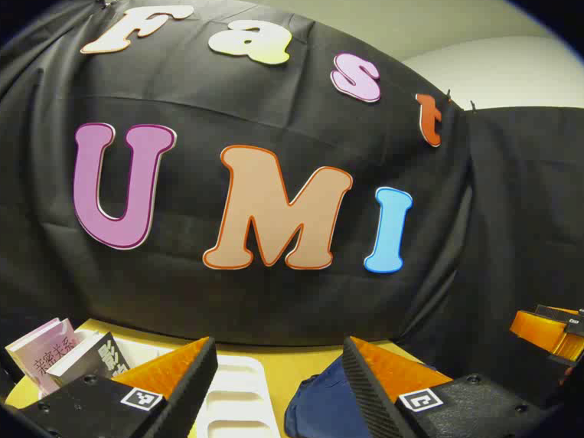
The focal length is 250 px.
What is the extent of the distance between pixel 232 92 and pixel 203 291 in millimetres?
533

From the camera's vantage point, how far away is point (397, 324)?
0.763 metres

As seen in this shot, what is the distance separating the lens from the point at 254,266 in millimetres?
559

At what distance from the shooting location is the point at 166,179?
45.2 cm

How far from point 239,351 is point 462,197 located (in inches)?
38.80

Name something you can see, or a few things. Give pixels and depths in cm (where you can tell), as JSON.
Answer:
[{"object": "pink book", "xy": [45, 354]}, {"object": "dark-covered book", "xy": [95, 359]}, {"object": "schoolbag", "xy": [328, 419]}, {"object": "white bookshelf", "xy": [240, 411], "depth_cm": 23.9}]

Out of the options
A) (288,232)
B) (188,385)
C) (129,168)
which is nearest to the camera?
(188,385)

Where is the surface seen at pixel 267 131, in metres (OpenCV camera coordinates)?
(-0.053, -0.222, 0.512)

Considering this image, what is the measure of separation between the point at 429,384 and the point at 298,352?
728 millimetres

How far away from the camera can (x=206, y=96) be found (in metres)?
0.457

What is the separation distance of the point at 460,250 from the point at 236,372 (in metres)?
0.861

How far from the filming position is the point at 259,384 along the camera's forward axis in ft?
0.989

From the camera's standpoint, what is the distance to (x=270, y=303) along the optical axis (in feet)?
1.982

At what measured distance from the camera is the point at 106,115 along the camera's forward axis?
1.247 ft

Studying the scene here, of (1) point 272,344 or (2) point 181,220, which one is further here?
(1) point 272,344

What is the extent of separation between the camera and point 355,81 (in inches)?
23.60

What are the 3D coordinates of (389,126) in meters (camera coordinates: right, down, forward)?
(0.287, -0.312, 0.638)

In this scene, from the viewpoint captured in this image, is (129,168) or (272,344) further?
(272,344)
